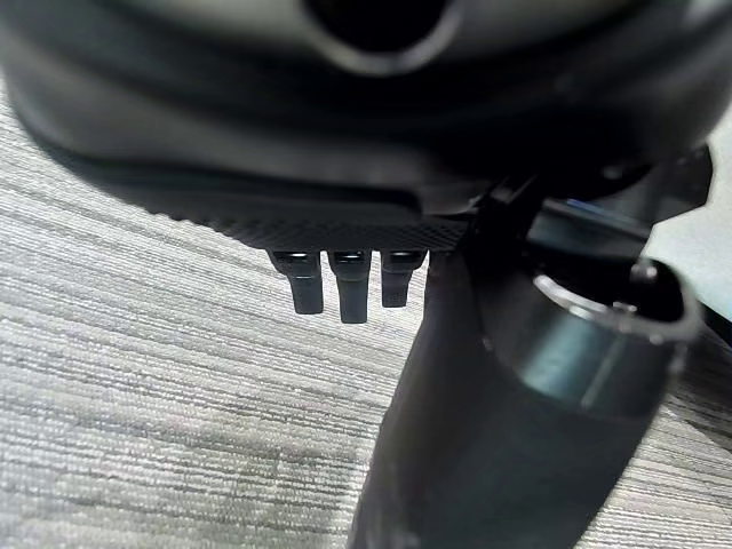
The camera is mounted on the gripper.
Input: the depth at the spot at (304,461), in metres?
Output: 0.222 metres
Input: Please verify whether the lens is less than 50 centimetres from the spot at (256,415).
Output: Yes
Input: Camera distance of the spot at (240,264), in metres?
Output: 0.348 metres
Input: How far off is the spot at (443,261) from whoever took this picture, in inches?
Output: 3.5 inches
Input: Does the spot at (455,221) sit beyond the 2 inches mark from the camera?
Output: Yes
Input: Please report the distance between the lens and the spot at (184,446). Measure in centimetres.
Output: 19.6 centimetres
